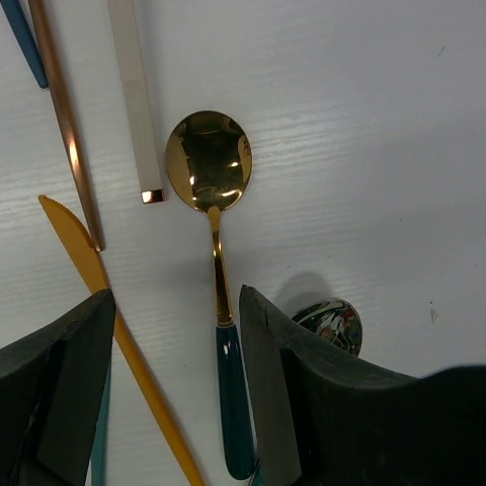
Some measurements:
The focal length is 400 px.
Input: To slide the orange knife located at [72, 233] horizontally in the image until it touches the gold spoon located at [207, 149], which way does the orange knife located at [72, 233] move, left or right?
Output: right
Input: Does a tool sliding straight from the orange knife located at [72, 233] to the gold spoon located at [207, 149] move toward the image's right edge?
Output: yes
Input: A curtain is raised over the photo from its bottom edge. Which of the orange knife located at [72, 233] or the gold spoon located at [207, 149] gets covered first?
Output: the orange knife
